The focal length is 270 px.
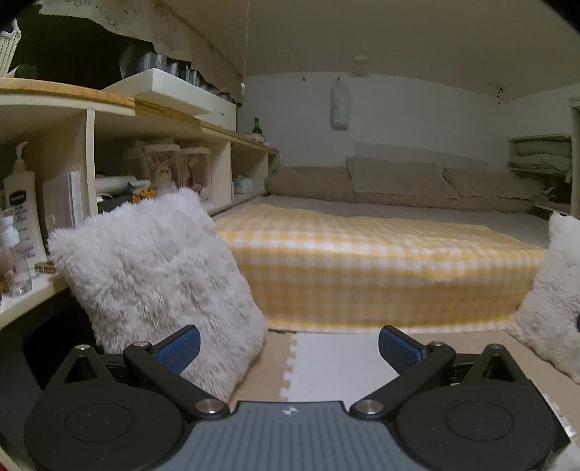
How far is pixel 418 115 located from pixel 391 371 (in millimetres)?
1985

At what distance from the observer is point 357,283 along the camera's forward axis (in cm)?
58.3

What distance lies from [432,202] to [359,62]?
3.560 feet

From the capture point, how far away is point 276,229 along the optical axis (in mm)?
628

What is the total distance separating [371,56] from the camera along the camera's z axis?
1.40 metres

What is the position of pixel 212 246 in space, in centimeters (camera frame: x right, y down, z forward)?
(-14.6, -3.3, 49.8)

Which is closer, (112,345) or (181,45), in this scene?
(112,345)

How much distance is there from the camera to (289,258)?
23.01 inches

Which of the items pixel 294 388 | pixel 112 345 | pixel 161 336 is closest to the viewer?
pixel 112 345

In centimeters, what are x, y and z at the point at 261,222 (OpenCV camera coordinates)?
(-7.3, -11.2, 71.7)

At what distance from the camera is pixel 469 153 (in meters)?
1.72

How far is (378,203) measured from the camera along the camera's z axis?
157.6cm

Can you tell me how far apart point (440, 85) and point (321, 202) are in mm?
1489

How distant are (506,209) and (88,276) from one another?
7.216 ft

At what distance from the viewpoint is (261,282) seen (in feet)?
2.04

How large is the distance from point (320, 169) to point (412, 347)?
178.4cm

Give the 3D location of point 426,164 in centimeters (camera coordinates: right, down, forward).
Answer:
(105.4, -76.2, 178.0)

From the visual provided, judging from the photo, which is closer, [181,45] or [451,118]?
[181,45]

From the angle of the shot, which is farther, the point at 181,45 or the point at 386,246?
the point at 181,45

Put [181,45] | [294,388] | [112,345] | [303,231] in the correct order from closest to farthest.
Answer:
[112,345] < [294,388] < [303,231] < [181,45]

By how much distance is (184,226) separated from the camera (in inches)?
17.53

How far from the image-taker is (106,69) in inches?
28.59

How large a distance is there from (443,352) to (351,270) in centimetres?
49.2
